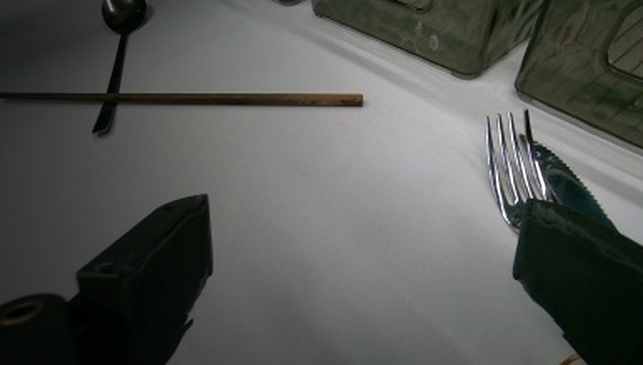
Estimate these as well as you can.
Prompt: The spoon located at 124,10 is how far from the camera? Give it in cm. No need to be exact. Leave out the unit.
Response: 30

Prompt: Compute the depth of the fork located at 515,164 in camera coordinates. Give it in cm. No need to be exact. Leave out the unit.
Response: 17

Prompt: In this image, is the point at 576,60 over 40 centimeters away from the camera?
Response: Nope

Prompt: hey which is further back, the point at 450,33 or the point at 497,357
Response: point at 450,33

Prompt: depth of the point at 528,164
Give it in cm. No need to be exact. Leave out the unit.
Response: 17

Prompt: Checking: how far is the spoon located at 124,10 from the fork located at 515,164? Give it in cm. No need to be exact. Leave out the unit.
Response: 32

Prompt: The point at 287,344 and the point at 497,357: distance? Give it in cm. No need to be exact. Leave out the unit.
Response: 7

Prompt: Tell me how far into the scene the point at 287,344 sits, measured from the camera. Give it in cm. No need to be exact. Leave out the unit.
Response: 13

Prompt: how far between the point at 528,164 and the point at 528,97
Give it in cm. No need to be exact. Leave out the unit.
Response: 5

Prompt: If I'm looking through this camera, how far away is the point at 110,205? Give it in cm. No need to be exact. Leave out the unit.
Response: 18

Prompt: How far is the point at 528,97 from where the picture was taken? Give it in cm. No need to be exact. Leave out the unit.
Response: 20

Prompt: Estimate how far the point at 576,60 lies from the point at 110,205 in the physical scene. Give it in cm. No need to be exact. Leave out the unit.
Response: 24

